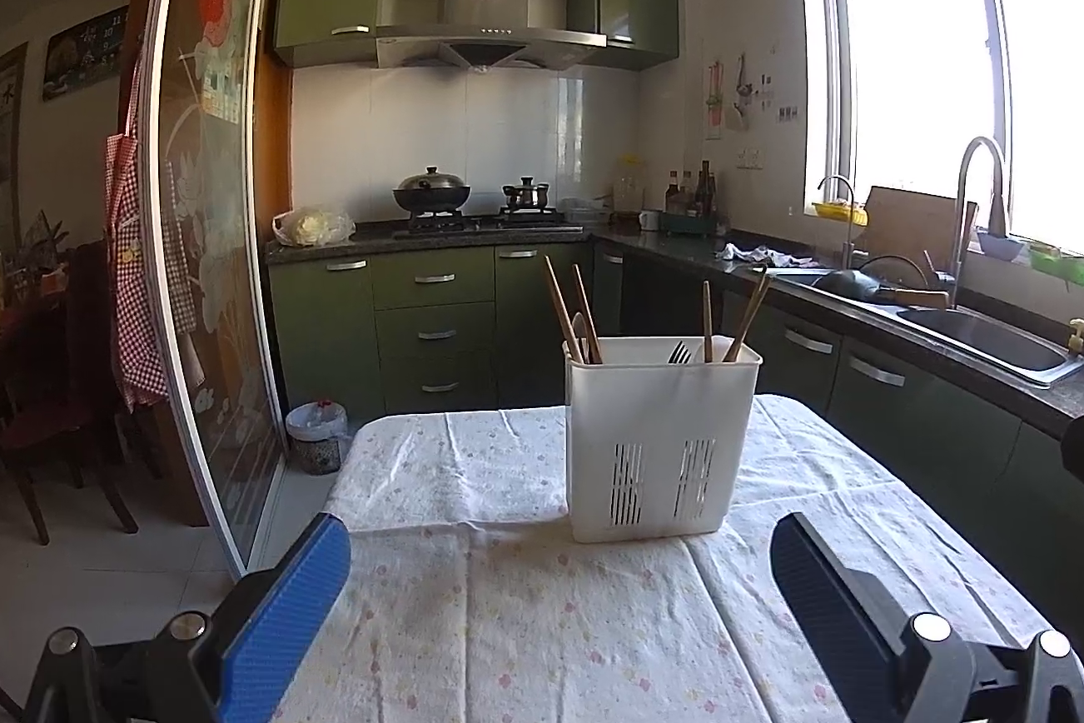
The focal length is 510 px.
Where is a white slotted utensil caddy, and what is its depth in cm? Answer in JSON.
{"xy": [660, 445], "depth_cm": 37.7}
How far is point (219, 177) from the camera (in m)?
1.20
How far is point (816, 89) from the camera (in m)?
1.44
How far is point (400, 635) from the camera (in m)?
0.31
